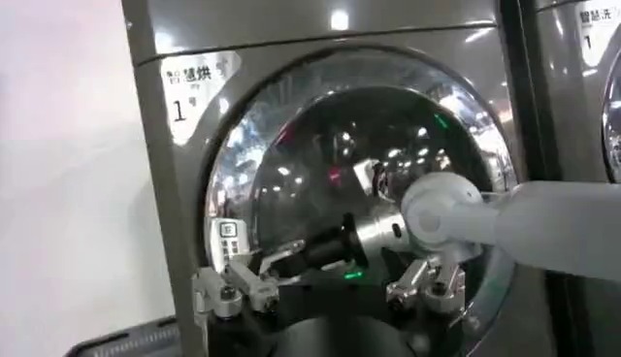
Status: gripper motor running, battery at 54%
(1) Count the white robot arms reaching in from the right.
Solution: One
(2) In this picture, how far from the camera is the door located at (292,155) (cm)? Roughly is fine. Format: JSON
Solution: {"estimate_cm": 52}
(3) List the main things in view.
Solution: Grey machines with round doors, a white robot arm, metal gripper fingers, labels, a pale wall
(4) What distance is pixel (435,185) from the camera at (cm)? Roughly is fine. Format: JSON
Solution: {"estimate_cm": 37}
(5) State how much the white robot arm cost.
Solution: Can't tell from the photo
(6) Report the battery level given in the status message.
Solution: 54%
